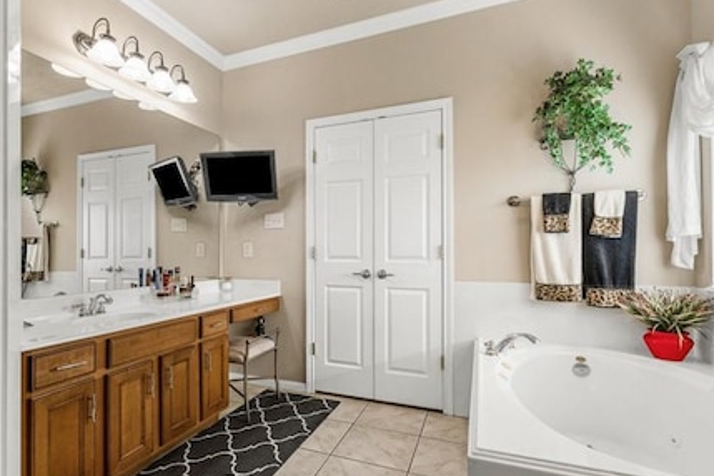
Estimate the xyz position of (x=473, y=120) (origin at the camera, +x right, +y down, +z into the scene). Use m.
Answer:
(0.74, -0.78, 2.78)

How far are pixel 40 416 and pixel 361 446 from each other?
161 cm

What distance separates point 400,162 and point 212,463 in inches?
87.6

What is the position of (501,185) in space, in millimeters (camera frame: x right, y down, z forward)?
(899, -337, 2715)

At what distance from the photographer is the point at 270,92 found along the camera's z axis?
10.5 feet

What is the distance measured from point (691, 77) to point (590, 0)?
0.78 meters

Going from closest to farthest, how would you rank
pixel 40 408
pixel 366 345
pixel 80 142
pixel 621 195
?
pixel 40 408
pixel 80 142
pixel 621 195
pixel 366 345

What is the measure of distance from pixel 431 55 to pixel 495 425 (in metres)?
2.41

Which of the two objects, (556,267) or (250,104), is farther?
(250,104)

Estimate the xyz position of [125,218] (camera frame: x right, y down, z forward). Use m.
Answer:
(-1.54, -0.12, 2.38)

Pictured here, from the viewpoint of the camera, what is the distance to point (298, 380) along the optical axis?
309 cm

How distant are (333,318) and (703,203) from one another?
2226mm

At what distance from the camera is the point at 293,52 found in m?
3.15

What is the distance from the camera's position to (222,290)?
313 centimetres

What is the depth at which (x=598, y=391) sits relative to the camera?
7.45ft

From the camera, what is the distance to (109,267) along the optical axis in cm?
224

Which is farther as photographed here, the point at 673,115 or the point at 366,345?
the point at 366,345

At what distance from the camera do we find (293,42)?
313 centimetres

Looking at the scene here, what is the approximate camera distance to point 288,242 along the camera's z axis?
3139 millimetres

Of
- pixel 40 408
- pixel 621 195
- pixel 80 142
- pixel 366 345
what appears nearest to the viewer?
pixel 40 408

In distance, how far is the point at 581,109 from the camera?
246 centimetres

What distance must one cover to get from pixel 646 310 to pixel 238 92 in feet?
10.5
